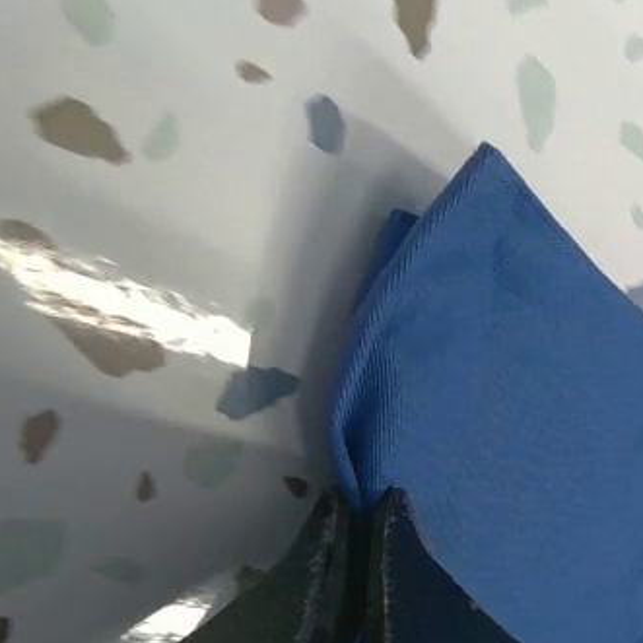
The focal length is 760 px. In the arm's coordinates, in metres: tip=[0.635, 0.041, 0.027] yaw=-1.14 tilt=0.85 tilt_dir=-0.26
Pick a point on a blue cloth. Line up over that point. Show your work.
Blue cloth: at (605, 498)
Going straight down, the gripper lands at: (354, 489)
Gap right in the picture ≈ 0.078 m
Gap up in the picture ≈ -0.020 m
Picture right, in the arm's axes = (cos(yaw), sin(yaw)) = (cos(-1.14), sin(-1.14)) = (0.418, -0.909)
Picture up, in the arm's axes = (-sin(yaw), cos(yaw)) = (0.909, 0.418)
Move = gap right * picture right + gap up * picture up = 0.078 * (0.418, -0.909) + (-0.020) * (0.909, 0.418) = (0.014, -0.079) m
Target = tip + move = (0.635, 0.041) + (0.014, -0.079) = (0.649, -0.038) m
Length of the move = sqrt(0.014^2 + (-0.079)^2) = 0.080 m
Lined up to begin with (within 0.02 m)? 0.080 >= 0.02, so no
